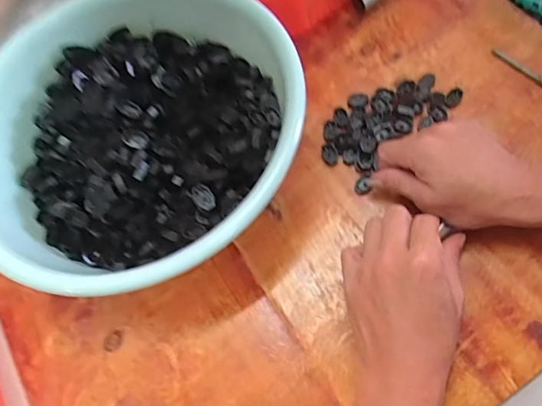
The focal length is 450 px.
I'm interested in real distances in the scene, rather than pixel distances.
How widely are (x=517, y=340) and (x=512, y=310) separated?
0.078ft

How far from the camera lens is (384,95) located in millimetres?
449

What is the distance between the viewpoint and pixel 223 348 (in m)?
0.391

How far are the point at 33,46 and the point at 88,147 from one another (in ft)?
0.388

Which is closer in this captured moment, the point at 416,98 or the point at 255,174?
the point at 255,174

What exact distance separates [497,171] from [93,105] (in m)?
0.362

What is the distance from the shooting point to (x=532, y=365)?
0.339m

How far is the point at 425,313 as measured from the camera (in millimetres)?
303

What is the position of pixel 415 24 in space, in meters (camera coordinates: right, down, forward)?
(0.160, -0.197, 0.486)

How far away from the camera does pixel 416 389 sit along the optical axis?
11.67 inches

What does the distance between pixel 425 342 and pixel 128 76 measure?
1.164 ft

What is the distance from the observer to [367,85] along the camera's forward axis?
465 mm

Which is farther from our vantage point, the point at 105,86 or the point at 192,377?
the point at 105,86

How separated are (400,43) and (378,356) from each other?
0.331 metres

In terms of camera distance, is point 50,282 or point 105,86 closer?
point 50,282

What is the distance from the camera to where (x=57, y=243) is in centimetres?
41.3

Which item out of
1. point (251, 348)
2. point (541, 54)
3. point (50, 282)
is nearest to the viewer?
point (50, 282)

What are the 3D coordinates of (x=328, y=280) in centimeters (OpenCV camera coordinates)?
(5.2, 6.9, 39.8)

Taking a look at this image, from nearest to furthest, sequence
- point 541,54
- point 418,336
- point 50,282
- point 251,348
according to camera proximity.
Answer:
point 418,336 → point 50,282 → point 251,348 → point 541,54

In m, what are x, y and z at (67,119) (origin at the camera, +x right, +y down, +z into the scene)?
(-0.187, -0.078, 0.438)

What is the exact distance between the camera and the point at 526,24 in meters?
0.453

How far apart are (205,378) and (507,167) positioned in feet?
0.998

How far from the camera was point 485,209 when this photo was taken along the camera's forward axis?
340mm
